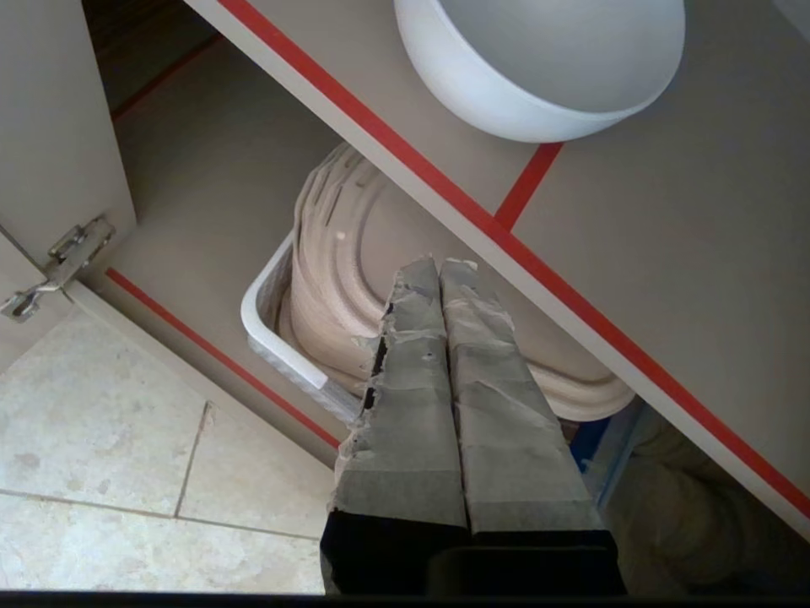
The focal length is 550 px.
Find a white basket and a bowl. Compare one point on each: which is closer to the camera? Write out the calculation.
White basket: at (261, 301), depth ≈ 42.0 cm
Bowl: at (543, 68), depth ≈ 22.2 cm
Comparison: 22.2 < 42.0
Closer to the camera: bowl
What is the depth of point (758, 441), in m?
0.273
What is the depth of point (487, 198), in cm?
24.0
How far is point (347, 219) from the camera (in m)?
0.324
